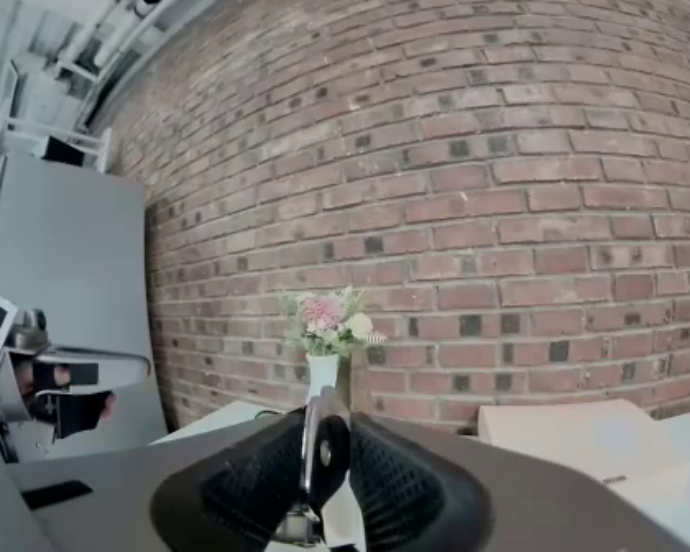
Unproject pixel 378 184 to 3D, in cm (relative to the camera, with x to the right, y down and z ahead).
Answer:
(7.5, -20.1, 53.3)

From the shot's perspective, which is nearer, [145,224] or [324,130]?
[324,130]

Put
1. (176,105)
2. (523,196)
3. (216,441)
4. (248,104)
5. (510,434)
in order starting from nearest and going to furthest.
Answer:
(216,441)
(510,434)
(523,196)
(248,104)
(176,105)

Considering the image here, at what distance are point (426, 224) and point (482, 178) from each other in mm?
150

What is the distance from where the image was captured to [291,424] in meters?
0.089

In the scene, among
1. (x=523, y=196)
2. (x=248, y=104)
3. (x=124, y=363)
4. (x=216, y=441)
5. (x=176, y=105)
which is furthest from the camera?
(x=176, y=105)

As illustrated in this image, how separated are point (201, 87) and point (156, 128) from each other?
0.315 meters

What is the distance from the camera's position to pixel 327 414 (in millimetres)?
101

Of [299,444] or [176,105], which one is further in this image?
[176,105]

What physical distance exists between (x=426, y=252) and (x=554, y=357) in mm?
341

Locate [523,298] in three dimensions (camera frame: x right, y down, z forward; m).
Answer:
(0.349, 0.039, 0.432)

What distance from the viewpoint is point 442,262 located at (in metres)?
0.488

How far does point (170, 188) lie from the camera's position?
804mm

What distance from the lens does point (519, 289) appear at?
1.427 feet

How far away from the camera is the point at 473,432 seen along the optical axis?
0.448m

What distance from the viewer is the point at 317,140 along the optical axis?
58.7 centimetres

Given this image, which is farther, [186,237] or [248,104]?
[186,237]

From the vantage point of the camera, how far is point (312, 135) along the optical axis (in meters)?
0.592

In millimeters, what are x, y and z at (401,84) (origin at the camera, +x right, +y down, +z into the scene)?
(140, -457, 515)

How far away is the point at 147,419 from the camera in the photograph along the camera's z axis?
66.3 centimetres

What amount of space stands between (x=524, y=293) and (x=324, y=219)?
0.455 m

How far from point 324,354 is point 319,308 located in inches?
3.65

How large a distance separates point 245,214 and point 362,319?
1.534ft
